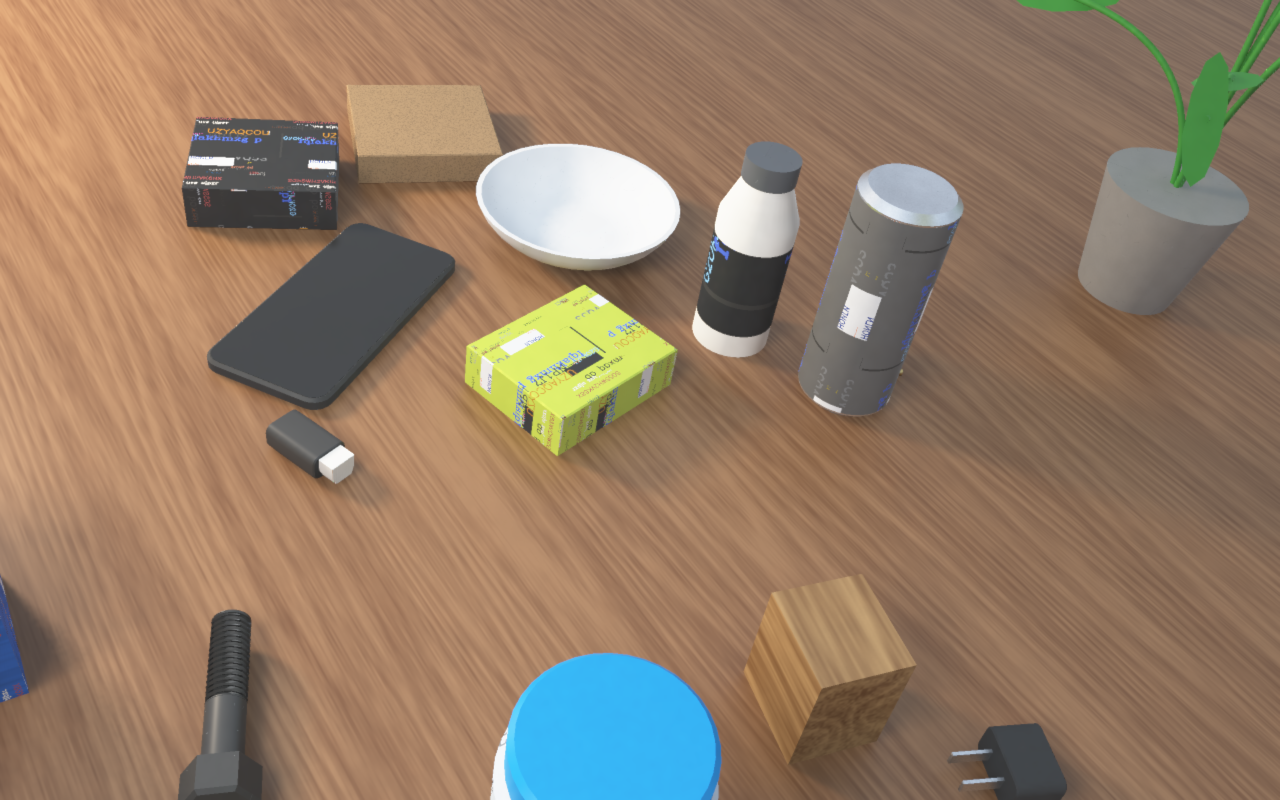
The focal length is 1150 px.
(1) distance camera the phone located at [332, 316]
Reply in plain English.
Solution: From the viewpoint of this photo, the phone located at [332, 316] is 62.5 cm away.
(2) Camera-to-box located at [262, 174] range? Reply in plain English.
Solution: The box located at [262, 174] sits 67.8 cm from the camera.
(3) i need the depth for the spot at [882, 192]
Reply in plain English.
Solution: The camera sees the spot at [882, 192] at a depth of 55.7 cm.
